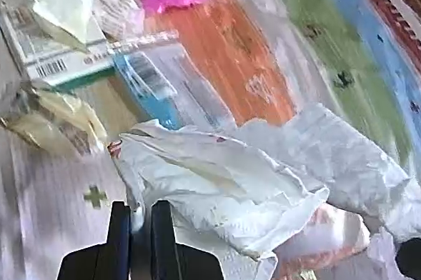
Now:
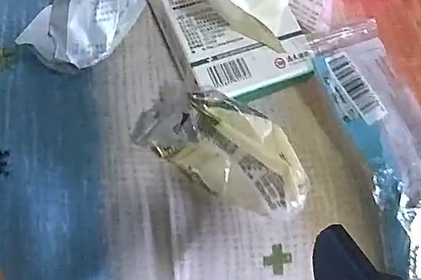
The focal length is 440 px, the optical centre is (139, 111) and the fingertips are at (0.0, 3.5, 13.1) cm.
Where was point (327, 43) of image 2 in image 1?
[128, 46]
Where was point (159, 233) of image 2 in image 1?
[7, 179]
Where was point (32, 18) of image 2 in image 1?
out of view
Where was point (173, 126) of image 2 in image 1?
[10, 102]
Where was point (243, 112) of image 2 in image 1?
[60, 93]
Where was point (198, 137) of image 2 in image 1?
[27, 109]
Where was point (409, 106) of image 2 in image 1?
[205, 91]
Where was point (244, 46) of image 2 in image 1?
[62, 51]
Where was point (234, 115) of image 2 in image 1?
[53, 95]
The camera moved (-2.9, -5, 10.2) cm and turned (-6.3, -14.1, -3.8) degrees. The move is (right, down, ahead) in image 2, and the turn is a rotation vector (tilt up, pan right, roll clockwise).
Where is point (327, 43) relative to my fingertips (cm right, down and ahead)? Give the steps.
Same point in image 1: (128, 46)
Lens distortion: too large to triangulate
Depth by eye ~ 24.2 cm
Right of the camera ~ 11.2 cm
Down from the camera ~ -4.0 cm
From the fingertips = (right, down, depth) - fingertips = (11.2, -4.0, 24.2) - (0.0, 3.5, 13.1) = (11.2, -7.5, 11.1) cm
Between the fingers? no
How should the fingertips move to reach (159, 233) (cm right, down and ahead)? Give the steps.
Same point in image 1: (7, 179)
Lens distortion: small
With the camera's turn undone = (7, 179) rotated by (6.3, 14.1, 3.8) degrees = (117, 123)
Shift in y = 123 - 233 = -110 px
Pixels from centre = 123 - 111 = 12 px
Depth = (focal length * move down - pixels from centre * move ahead) / shift = (440 * (-5) - 12 * 10.2) / (-110) = (-2200 - 122.4) / (-110) = -2322.4 / (-110) = 21.1 cm
Right of the camera ~ 1.0 cm
Down from the camera ~ 6.0 cm
From the fingertips = (right, down, depth) - fingertips = (1.0, 6.0, 21.1) - (0.0, 3.5, 13.1) = (1.0, 2.5, 8.0) cm
Between the fingers? no
